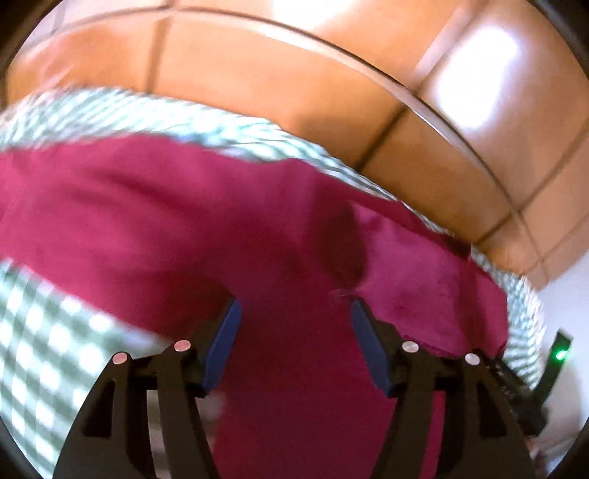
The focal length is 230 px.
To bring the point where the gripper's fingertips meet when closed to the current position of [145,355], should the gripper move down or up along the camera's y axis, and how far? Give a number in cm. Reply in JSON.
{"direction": "down", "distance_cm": 2.6}

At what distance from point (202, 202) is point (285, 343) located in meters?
0.103

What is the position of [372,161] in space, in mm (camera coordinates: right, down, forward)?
(131, -144, 348)

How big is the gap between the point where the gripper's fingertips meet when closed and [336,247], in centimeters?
5.9

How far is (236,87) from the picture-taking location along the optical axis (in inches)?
10.86

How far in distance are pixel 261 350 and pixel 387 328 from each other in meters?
0.069

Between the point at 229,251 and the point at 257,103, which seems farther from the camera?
the point at 257,103

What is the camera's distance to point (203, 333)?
8.2 cm

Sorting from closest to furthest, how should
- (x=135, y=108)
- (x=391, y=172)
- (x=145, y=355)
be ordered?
1. (x=145, y=355)
2. (x=135, y=108)
3. (x=391, y=172)

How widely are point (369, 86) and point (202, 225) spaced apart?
11.62 inches

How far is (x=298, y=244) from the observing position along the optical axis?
0.516 ft

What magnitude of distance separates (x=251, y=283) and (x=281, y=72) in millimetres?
298

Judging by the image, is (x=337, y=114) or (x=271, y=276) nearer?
(x=271, y=276)

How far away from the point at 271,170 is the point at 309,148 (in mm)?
137

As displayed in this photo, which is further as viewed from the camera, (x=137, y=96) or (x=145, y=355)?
(x=137, y=96)

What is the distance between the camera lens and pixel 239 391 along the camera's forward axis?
101 millimetres

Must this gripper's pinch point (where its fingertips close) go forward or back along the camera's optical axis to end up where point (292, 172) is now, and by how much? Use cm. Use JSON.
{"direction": "forward", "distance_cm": 5.9}

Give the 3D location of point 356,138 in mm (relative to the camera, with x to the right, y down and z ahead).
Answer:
(98, -173, 322)

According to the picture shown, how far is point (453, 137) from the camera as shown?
274 mm

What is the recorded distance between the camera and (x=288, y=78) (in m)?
0.261

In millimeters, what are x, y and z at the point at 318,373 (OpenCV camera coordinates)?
(14, 74, 119)

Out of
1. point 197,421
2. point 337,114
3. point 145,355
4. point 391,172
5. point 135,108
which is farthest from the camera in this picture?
point 391,172

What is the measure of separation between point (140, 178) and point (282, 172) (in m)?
0.115

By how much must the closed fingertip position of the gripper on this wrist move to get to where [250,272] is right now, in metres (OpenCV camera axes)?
(-0.027, -0.020, 0.004)

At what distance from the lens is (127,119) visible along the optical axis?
18.7 centimetres

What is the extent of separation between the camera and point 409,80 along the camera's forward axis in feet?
0.741

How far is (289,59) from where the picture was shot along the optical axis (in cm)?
23.6
